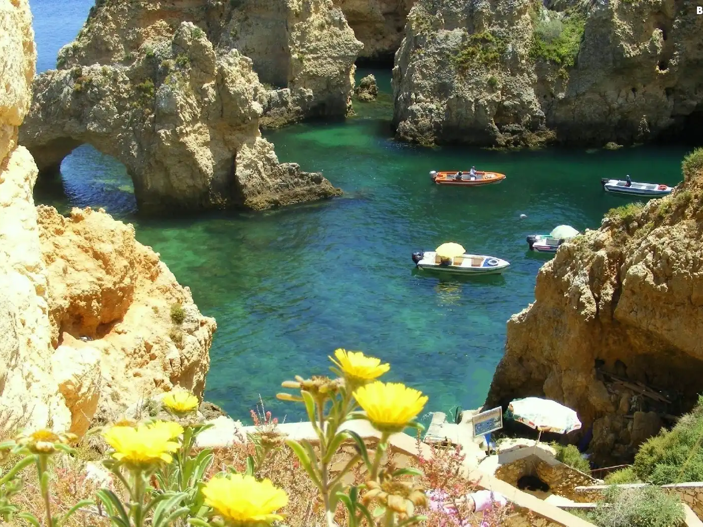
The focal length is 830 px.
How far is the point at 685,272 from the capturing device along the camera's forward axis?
1656 centimetres

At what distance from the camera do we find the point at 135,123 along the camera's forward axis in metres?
36.6

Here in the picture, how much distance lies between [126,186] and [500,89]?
21190mm

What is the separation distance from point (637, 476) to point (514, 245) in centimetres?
2042

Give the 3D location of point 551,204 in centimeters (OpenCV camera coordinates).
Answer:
(934, -279, 3896)

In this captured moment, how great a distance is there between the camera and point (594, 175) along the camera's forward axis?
42795 millimetres

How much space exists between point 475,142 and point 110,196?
67.5ft

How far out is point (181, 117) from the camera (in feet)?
116

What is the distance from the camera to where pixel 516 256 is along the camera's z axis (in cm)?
3350

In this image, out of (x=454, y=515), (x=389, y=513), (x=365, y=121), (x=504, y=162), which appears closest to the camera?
(x=389, y=513)

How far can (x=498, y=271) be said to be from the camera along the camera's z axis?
31862 millimetres

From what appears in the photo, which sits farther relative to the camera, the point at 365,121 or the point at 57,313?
the point at 365,121

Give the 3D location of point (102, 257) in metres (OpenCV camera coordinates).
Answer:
(-4.05, -0.09, 13.47)

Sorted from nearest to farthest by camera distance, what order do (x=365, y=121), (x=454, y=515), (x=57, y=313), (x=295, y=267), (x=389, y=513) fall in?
(x=389, y=513) → (x=454, y=515) → (x=57, y=313) → (x=295, y=267) → (x=365, y=121)

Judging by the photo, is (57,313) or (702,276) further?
(702,276)

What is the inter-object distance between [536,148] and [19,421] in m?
42.9

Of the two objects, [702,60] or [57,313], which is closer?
[57,313]

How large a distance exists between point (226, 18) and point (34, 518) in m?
56.3

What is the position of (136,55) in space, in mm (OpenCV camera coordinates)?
(-12379, -11973, 47678)

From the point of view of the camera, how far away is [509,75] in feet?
154

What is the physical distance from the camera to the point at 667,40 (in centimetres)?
4618

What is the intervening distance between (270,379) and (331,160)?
2262 cm

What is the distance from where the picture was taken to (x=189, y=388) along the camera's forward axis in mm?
15990
